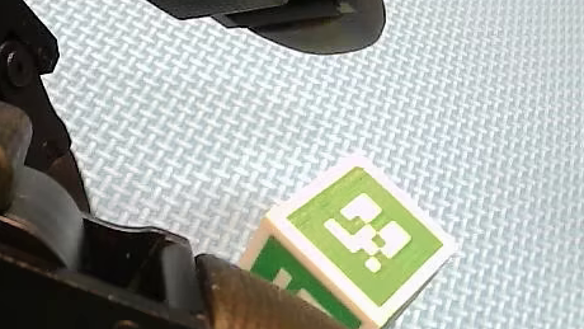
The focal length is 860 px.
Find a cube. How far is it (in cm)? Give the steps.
Position in the image: (349, 245)
Edges: (289, 200), (406, 305)
Span in pixels = √((406 − 289)² + (305 − 200)²) = 157 px
Actual span ≈ 3.2 cm
Distance = focal length × actual span ÷ span in pixels = 860 × 3.2 ÷ 157 = 17.5 cm
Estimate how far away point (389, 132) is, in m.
0.25
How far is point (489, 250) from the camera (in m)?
0.24
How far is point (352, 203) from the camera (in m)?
0.18
